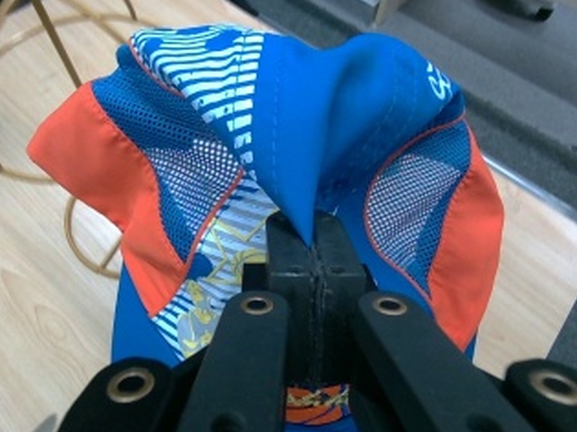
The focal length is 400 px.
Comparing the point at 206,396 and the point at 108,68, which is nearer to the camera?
the point at 206,396

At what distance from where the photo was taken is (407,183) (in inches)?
5.10

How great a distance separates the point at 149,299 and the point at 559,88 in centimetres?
171.6

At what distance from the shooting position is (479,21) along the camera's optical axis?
1.597 meters

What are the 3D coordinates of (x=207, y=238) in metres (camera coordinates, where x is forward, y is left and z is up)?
(0.125, 0.026, -0.007)

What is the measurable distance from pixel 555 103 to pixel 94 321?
1595mm

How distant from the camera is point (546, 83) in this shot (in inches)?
57.31

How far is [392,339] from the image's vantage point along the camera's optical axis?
0.207ft

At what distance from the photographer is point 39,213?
41.3cm

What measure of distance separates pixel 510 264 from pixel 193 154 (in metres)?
0.417

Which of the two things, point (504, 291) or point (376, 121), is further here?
point (504, 291)

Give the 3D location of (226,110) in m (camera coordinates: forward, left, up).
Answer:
(0.096, 0.015, 0.025)

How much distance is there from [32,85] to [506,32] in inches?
66.36

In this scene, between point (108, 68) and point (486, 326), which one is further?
point (108, 68)

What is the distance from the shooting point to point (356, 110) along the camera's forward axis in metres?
0.106

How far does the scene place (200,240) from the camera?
0.126 meters

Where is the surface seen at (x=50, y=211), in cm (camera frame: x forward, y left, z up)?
(41.6, 25.8, 0.5)

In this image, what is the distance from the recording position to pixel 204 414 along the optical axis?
4.7 cm

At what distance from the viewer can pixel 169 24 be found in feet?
1.879

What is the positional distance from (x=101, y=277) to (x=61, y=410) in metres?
0.121

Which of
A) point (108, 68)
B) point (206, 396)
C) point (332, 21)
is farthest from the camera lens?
point (332, 21)

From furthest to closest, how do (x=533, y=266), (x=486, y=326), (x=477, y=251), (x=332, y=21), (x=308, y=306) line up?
(x=332, y=21) → (x=533, y=266) → (x=486, y=326) → (x=477, y=251) → (x=308, y=306)
